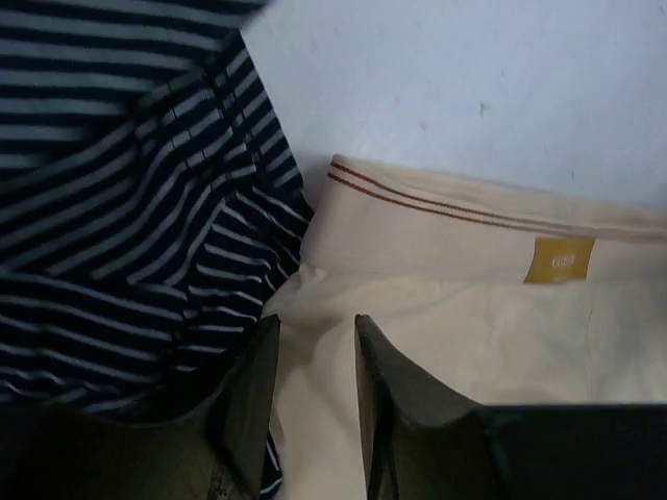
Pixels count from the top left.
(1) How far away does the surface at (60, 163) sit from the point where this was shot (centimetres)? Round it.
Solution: I'd say 11 centimetres.
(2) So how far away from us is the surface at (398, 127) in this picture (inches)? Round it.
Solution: 6 inches, roughly.
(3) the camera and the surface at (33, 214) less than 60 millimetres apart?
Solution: Nope.
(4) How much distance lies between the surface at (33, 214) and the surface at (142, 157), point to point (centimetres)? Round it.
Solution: Roughly 3 centimetres.
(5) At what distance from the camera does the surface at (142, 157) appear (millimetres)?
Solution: 120 millimetres from the camera.
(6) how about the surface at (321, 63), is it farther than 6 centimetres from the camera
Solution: Yep.
